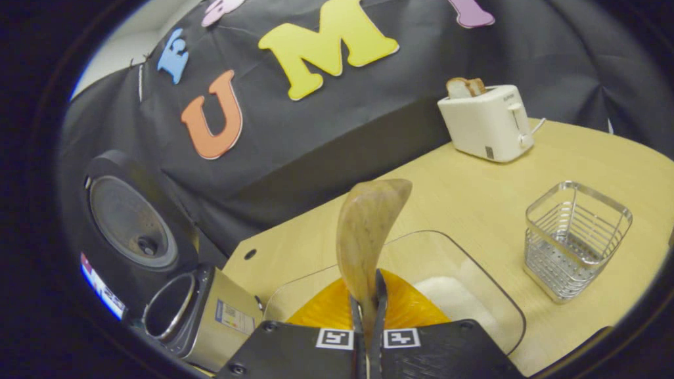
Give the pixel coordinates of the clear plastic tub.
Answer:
[504,313]

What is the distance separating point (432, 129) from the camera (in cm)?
54.9

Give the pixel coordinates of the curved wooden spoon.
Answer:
(365, 234)

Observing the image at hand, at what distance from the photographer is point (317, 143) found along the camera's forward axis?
624 millimetres

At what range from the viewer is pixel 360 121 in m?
0.572

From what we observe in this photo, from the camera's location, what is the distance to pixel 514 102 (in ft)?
0.875

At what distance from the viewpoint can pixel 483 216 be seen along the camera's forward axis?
0.914ft

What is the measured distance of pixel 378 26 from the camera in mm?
414

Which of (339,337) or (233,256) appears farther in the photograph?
(233,256)

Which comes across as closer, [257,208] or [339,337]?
[339,337]

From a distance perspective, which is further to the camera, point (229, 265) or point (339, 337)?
point (229, 265)

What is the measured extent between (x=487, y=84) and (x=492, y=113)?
0.285 metres

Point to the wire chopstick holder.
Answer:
[575,240]

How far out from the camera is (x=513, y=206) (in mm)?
248

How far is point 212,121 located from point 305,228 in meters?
0.568

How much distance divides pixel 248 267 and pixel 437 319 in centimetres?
62.2

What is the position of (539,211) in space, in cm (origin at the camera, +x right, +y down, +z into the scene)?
(29.8, 4.3, 20.0)

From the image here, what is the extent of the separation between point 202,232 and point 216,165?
0.380m

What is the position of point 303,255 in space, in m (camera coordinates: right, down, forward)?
(-0.083, 0.179, 0.474)

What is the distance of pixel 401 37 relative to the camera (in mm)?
416
